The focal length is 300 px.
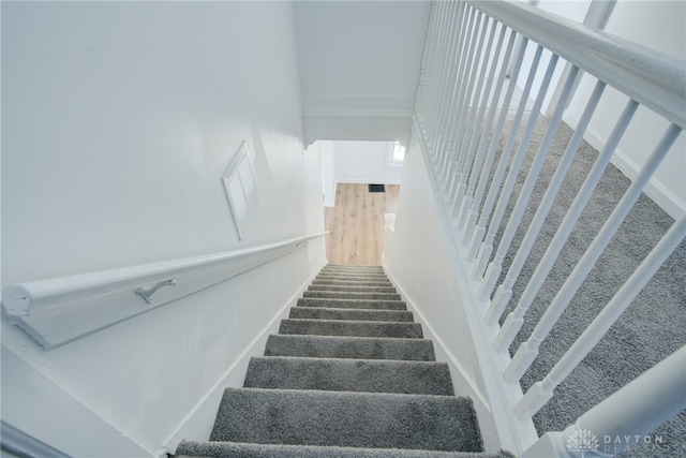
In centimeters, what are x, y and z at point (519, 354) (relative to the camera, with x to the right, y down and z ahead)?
(50, 35, 86)

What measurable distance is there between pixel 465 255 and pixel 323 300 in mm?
1702

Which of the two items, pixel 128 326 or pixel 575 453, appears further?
pixel 128 326

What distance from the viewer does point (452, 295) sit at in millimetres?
1399

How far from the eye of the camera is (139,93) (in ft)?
2.43

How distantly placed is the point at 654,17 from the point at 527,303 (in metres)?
2.10

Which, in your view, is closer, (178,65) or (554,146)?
(178,65)

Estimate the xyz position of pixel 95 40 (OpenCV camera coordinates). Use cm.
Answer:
(-50, -38, 61)

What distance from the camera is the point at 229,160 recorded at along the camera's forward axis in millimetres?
1289

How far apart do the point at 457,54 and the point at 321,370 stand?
175cm

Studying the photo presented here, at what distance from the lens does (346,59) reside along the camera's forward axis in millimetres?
2883

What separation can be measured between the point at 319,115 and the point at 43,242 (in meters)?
3.03

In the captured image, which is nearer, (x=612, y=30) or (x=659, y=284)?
(x=659, y=284)

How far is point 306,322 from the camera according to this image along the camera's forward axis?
210 centimetres

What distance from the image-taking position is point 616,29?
2.02m

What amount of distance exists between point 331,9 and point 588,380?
118 inches

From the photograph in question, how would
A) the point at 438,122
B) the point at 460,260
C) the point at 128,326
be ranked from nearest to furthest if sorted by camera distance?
1. the point at 128,326
2. the point at 460,260
3. the point at 438,122

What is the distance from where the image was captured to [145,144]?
2.52 feet

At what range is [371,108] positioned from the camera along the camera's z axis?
320 cm

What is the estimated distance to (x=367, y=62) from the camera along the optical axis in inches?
114

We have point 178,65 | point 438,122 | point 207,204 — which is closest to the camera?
point 178,65

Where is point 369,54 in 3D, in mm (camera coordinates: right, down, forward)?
(244, -1625, 2836)

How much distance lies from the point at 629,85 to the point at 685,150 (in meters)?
1.69
